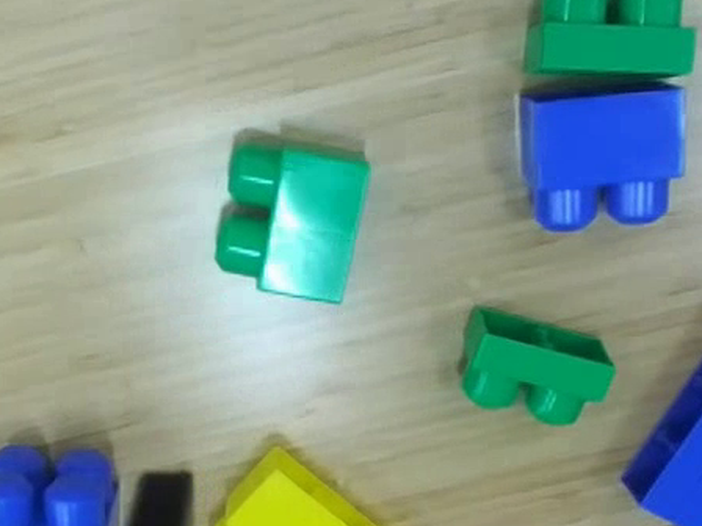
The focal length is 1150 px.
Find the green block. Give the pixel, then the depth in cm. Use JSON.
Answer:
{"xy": [539, 367], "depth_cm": 51.5}

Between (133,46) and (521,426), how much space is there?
0.833ft

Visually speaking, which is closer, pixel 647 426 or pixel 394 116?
pixel 394 116

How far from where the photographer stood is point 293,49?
50.8 cm

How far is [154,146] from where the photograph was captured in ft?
1.686

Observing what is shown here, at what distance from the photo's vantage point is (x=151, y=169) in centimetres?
51.6

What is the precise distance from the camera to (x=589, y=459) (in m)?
0.568

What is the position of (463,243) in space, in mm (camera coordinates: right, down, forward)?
(51, -8, 534)

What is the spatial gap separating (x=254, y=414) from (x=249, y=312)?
2.02 inches

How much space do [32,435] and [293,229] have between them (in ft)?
0.552

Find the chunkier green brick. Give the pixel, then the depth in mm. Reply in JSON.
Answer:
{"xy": [315, 226], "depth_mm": 495}

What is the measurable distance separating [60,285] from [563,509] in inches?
10.66

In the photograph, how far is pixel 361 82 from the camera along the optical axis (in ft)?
1.685

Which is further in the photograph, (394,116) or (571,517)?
(571,517)

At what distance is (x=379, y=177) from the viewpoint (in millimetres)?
524

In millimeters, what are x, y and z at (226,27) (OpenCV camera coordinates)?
(-54, -100, 504)

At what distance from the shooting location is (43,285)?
0.525 meters

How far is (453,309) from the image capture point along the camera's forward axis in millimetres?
541
